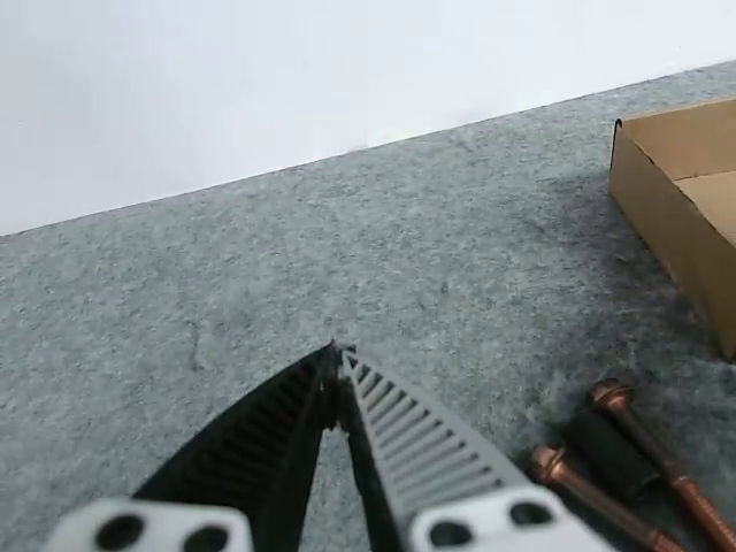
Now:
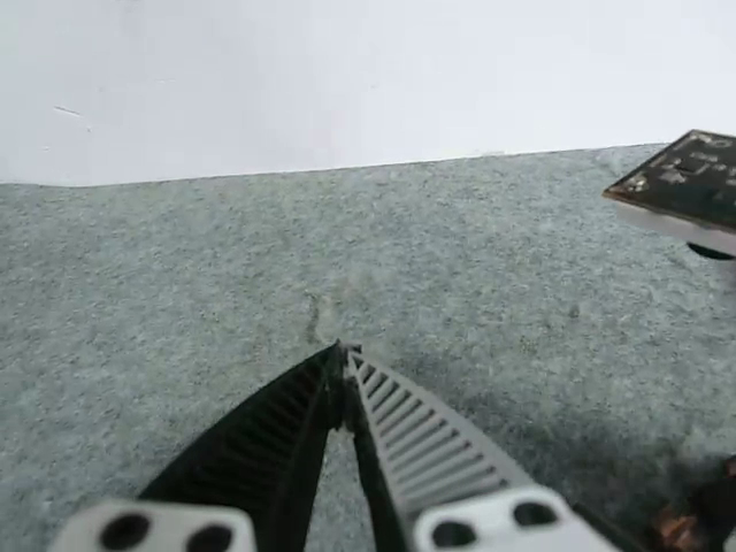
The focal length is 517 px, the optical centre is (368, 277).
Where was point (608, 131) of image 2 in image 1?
[459, 111]
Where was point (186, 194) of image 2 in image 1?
[49, 242]
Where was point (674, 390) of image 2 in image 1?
[536, 342]
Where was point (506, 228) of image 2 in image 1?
[376, 218]
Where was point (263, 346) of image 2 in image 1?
[145, 385]
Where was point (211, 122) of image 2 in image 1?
[61, 162]
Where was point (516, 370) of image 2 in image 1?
[397, 355]
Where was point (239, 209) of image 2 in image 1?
[108, 247]
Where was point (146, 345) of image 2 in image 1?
[18, 411]
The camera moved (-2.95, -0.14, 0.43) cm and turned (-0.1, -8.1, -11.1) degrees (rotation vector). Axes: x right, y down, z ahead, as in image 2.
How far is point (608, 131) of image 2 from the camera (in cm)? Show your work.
Same point in image 1: (459, 111)
Lens distortion: small
With the camera's turn undone = (459, 111) rotated by (0.1, 8.1, 11.1) degrees = (569, 132)
Parallax in x = 569 - 608 = -39 px
Pixels from centre = 569 - 368 = 201 px
Depth = (focal length * move right - pixels from centre * move ahead) / parallax = (517 * (-2.95) - 201 * 0.43) / (-39) = (-1525.15 - 86.43) / (-39) = -1611.58 / (-39) = 41.3 cm
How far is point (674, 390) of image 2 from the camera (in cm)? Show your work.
Same point in image 1: (536, 342)
Lens distortion: small
With the camera's turn undone = (536, 342) rotated by (0.1, 8.1, 11.1) degrees = (604, 385)
Parallax in x = 604 - 674 = -70 px
Pixels from centre = 604 - 368 = 236 px
Depth = (focal length * move right - pixels from centre * move ahead) / parallax = (517 * (-2.95) - 236 * 0.43) / (-70) = (-1525.15 - 101.48) / (-70) = -1626.63 / (-70) = 23.2 cm
